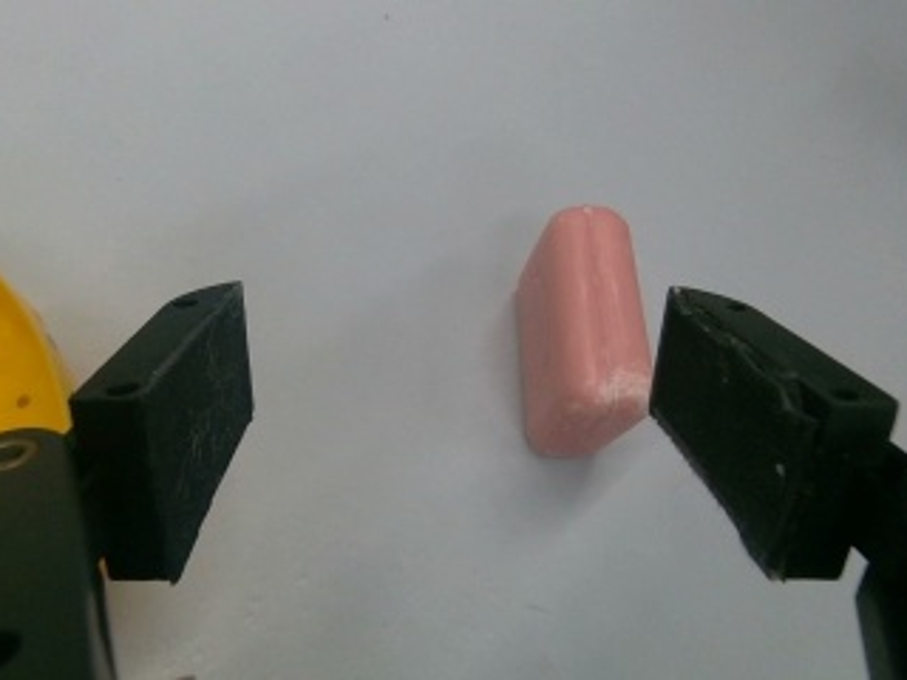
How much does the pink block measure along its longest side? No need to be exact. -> 8 centimeters
